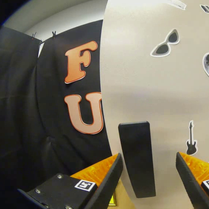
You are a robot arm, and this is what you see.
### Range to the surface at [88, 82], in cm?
68.2

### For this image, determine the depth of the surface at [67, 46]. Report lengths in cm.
77.7

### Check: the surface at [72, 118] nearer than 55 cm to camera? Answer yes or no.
No

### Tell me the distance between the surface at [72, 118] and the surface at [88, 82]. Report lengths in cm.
26.6

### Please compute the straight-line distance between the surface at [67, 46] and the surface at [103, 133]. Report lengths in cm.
73.0

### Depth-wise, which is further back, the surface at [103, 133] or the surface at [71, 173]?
surface at [71, 173]

